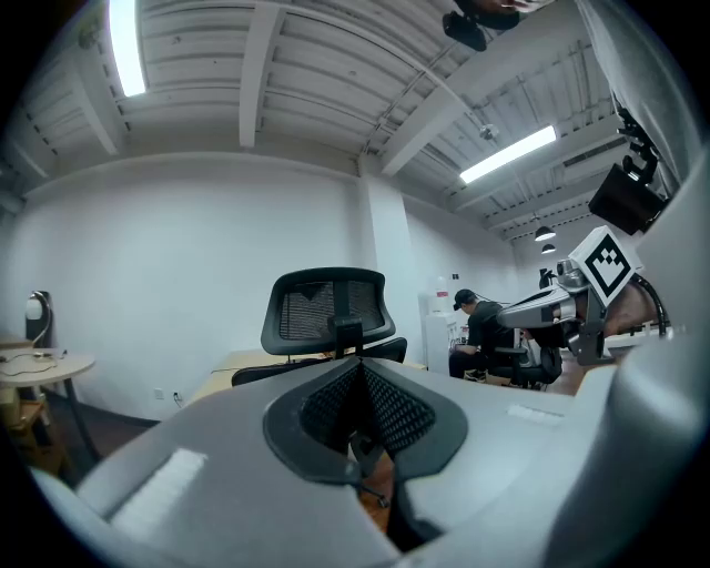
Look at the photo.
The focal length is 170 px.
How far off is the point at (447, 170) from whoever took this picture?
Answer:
2.15 meters.
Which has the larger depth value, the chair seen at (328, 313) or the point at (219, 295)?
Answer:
The point at (219, 295).
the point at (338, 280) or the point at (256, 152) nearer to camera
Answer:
The point at (338, 280).
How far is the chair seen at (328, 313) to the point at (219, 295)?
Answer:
1.28 meters.
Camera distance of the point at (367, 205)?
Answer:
1.71 meters.
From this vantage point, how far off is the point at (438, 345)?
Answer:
1.68 meters.
